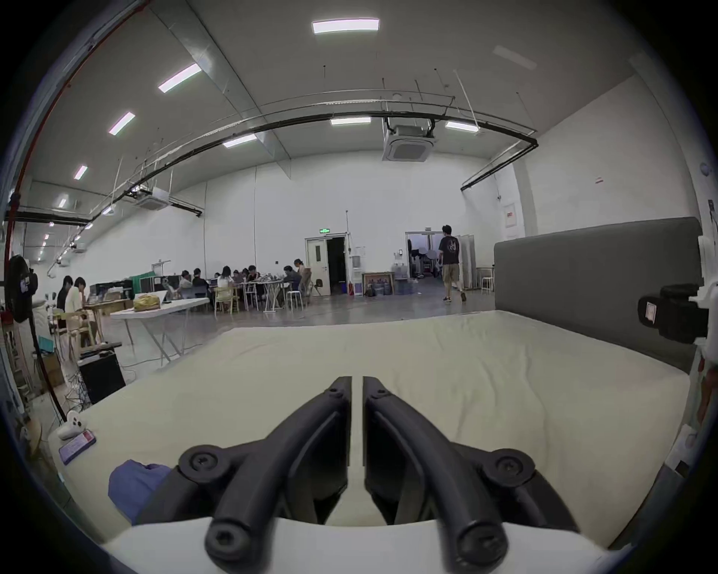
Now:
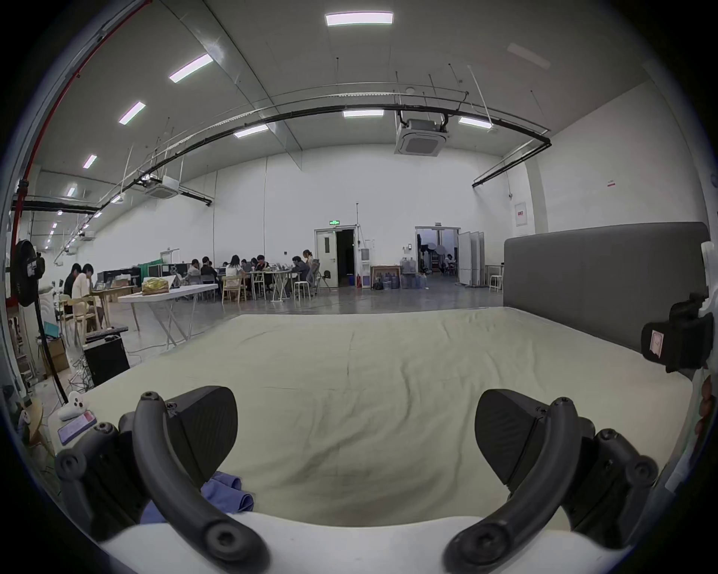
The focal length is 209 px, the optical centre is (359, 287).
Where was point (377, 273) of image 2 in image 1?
[368, 280]
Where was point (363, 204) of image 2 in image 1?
[353, 212]
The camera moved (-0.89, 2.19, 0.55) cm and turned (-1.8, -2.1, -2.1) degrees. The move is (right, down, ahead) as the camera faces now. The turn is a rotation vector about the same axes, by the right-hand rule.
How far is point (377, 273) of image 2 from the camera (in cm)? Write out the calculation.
In image 1: (368, 280)
Lens distortion: small
Without the rotation = (368, 280) rotated by (1.8, 2.1, 2.1) degrees = (376, 274)
Shift in x = 376 - 377 = -1 px, too small to triangulate
Estimated depth ≈ 735.4 cm
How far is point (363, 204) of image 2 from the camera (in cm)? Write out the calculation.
In image 1: (353, 212)
Lens distortion: small
Without the rotation = (353, 212) rotated by (1.8, 2.1, 2.1) degrees = (364, 204)
Shift in x = 364 - 363 = 1 px, too small to triangulate
Estimated depth ≈ 738.5 cm
